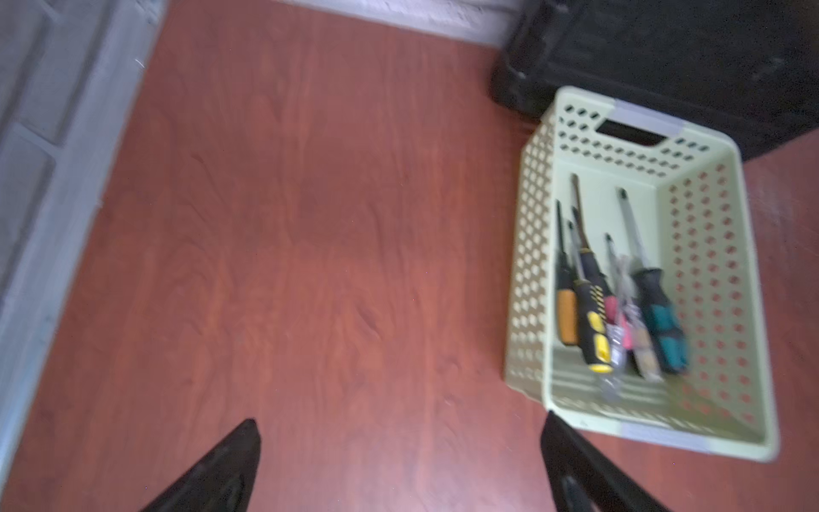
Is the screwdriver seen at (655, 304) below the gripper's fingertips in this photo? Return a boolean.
false

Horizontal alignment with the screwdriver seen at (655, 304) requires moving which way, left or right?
right

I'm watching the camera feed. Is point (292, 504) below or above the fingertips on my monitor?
below

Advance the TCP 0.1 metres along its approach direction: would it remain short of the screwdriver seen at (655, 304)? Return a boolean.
true

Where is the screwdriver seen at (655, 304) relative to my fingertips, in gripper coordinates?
0.285 metres to the right, 0.095 metres down and 0.203 metres forward

